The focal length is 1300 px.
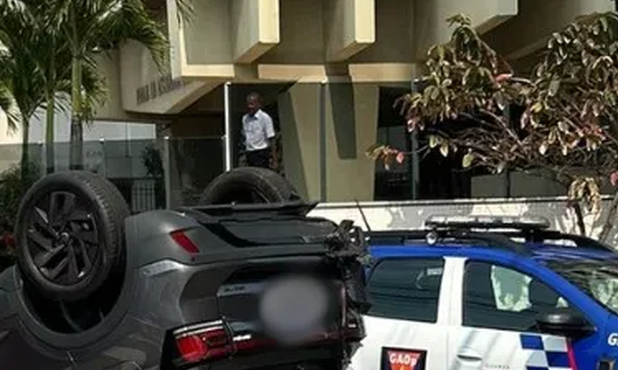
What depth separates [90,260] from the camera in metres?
6.48

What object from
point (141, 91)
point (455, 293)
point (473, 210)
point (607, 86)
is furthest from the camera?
point (141, 91)

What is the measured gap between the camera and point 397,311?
9.10m

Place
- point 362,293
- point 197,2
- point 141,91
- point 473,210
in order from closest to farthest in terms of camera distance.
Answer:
point 362,293, point 473,210, point 197,2, point 141,91

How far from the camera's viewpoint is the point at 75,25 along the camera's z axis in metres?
19.6

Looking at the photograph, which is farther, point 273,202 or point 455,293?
point 455,293

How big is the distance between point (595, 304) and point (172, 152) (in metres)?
9.98

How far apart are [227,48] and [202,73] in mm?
603

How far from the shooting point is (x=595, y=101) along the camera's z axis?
48.9 feet

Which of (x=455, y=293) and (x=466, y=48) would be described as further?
(x=466, y=48)

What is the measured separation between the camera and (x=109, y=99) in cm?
2741

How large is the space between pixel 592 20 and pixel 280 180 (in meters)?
9.13

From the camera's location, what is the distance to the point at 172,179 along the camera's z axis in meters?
17.5

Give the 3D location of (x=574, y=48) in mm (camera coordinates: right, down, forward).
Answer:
(3004, -1541, 15230)

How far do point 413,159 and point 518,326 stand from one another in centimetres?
961

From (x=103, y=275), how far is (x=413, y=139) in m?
11.7

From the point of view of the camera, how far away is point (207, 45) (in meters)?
22.1

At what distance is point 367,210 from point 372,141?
3.14 feet

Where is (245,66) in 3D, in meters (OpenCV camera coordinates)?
(-1.08, -1.99, 22.19)

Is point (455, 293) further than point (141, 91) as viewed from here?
No

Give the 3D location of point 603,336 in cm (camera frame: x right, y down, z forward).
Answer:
(181, 94, 816)

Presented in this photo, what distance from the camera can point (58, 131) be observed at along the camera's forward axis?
1013 inches

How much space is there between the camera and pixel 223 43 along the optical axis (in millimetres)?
22125
